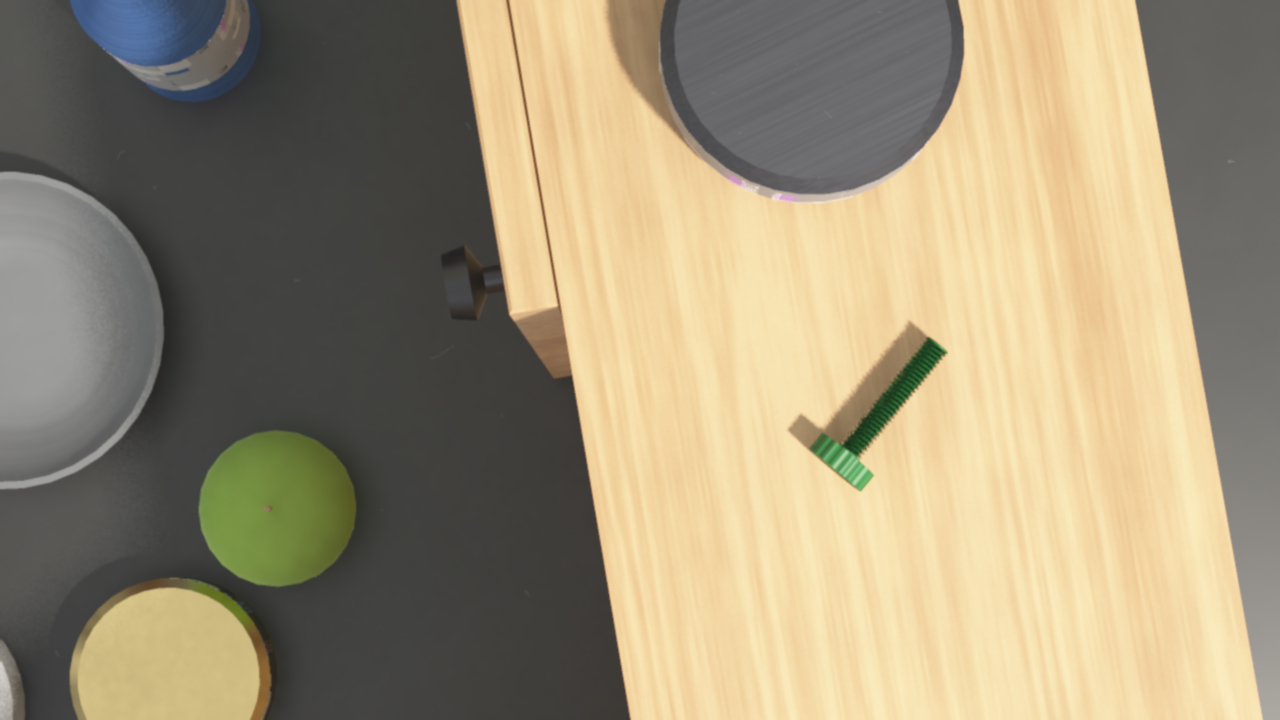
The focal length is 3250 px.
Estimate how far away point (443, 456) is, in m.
1.416
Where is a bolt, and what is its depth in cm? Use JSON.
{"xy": [877, 418], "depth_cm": 92.0}
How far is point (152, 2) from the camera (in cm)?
124.8
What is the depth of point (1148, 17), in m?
1.425
